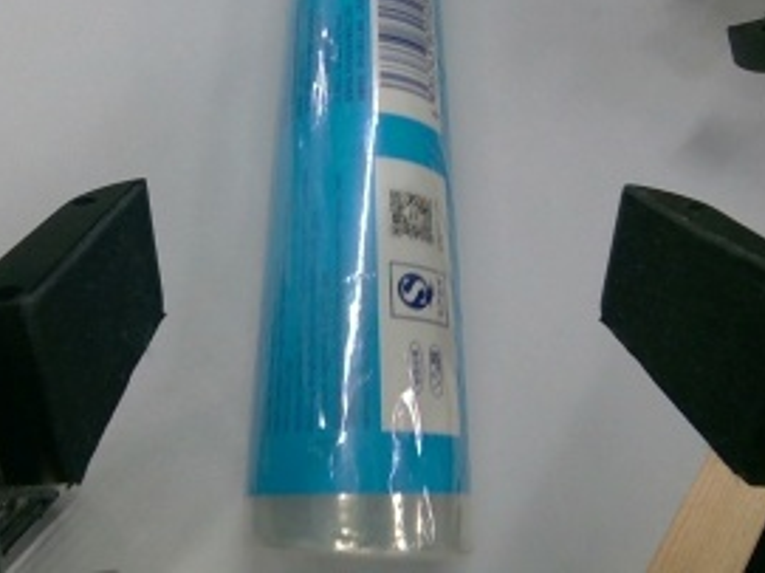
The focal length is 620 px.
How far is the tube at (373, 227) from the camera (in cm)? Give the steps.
True span ≈ 5.3 cm
Endpoints: (272, 227), (453, 227)
Span in pixels = 453 − 272 = 181 px
Depth = focal length × true span ÷ span in pixels = 620 × 5.3 ÷ 181 = 18.2 cm
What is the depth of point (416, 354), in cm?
15.6
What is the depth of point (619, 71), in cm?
26.6
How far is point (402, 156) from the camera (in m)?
0.178
